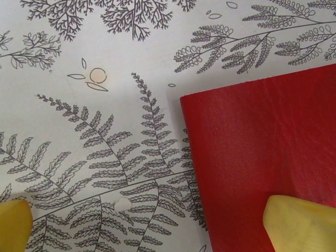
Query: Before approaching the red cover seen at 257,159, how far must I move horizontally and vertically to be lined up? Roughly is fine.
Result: Right by 4 cm and up by 2 cm.
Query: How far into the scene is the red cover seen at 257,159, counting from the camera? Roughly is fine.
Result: 9 cm.
